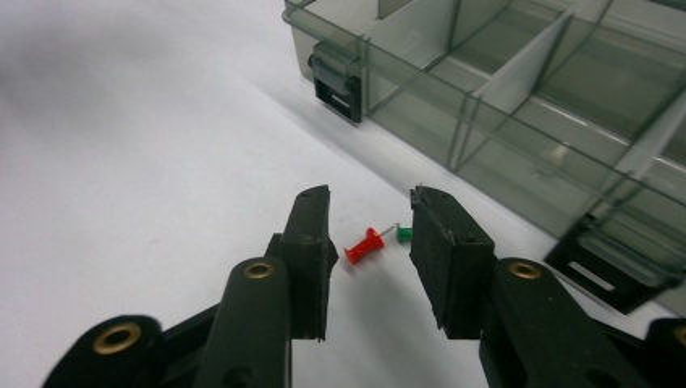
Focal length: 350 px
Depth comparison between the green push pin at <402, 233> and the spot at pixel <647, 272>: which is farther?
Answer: The green push pin at <402, 233>
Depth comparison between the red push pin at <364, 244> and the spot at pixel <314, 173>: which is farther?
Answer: The spot at pixel <314, 173>
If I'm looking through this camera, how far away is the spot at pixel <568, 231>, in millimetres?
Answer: ~106 mm
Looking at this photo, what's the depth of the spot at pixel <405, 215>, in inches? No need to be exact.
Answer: ~5 in
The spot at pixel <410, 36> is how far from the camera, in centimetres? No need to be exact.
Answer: ~15 cm
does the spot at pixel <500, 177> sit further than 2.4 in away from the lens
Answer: Yes
